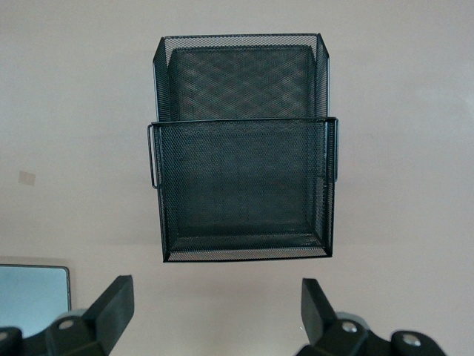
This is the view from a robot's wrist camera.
How far would my fingertips travel in a straight line to get to the basket near x=242, y=137?
0.392 m
